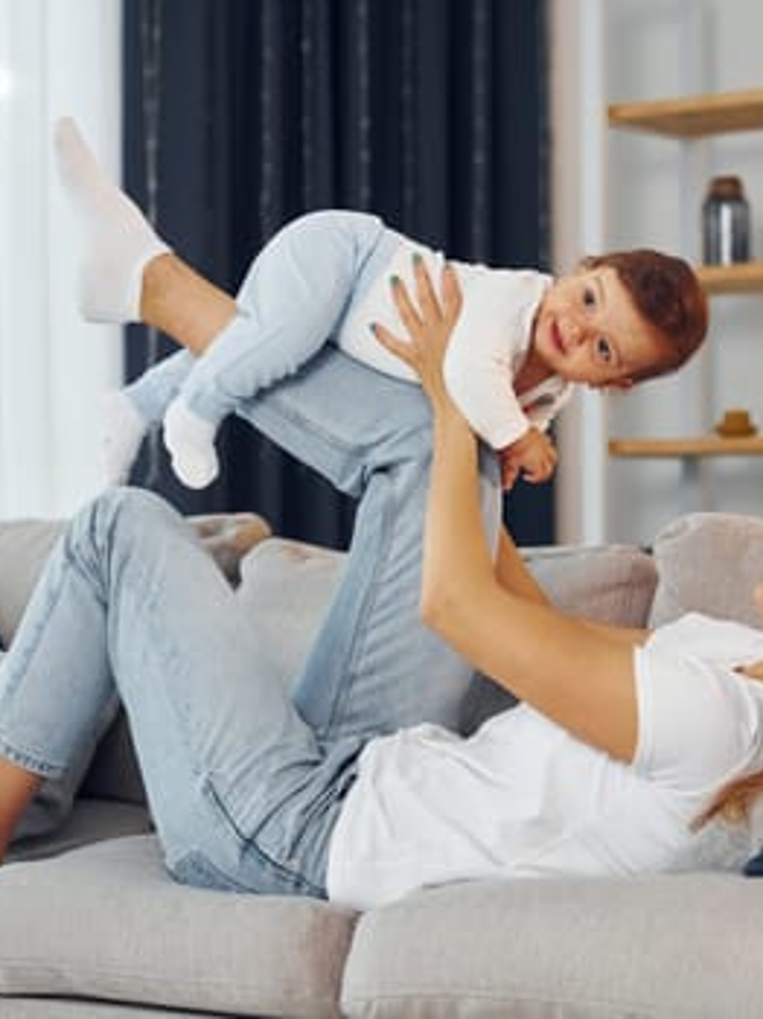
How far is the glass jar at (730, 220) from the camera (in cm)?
477.7
